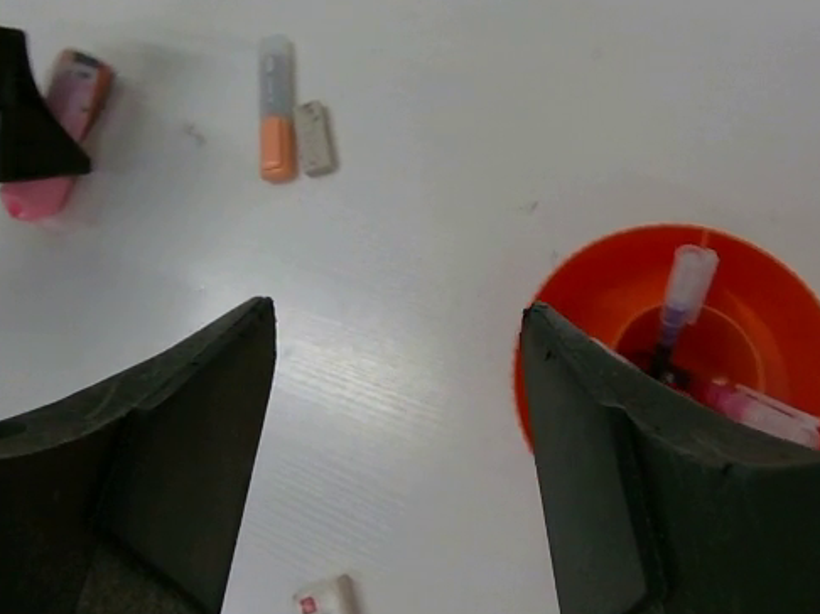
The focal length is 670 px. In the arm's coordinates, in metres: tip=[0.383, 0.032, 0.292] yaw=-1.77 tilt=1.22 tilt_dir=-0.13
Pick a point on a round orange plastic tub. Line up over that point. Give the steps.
Round orange plastic tub: at (780, 334)
Going straight down, the gripper lands at: (497, 412)
Offset right in the picture ~ 0.149 m
Offset up in the picture ~ 0.032 m
Picture right, in the arm's axes = (cos(yaw), sin(yaw)) = (cos(-1.77), sin(-1.77)) = (-0.198, -0.980)
Picture up, in the arm's axes = (-sin(yaw), cos(yaw)) = (0.980, -0.198)
Move = offset right * picture right + offset up * picture up = 0.149 * (-0.198, -0.980) + 0.032 * (0.980, -0.198) = (0.002, -0.152) m
Goal = tip + move = (0.383, 0.032) + (0.002, -0.152) = (0.385, -0.120) m
Length of the move = sqrt(0.002**2 + (-0.152)**2) = 0.152 m
Already lined up (within 0.02 m)? 0.152 >= 0.02, so no
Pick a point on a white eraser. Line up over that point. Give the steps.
White eraser: at (311, 117)
Going straight down, the gripper lands at: (497, 412)
Offset right in the picture ~ -0.126 m
Offset up in the picture ~ 0.206 m
Picture right, in the arm's axes = (cos(yaw), sin(yaw)) = (cos(-1.77), sin(-1.77)) = (-0.198, -0.980)
Picture up, in the arm's axes = (-sin(yaw), cos(yaw)) = (0.980, -0.198)
Move = offset right * picture right + offset up * picture up = -0.126 * (-0.198, -0.980) + 0.206 * (0.980, -0.198) = (0.227, 0.083) m
Goal = tip + move = (0.383, 0.032) + (0.227, 0.083) = (0.610, 0.115) m
Length of the move = sqrt(0.227**2 + 0.083**2) = 0.242 m
Already lined up (within 0.02 m)? 0.242 >= 0.02, so no
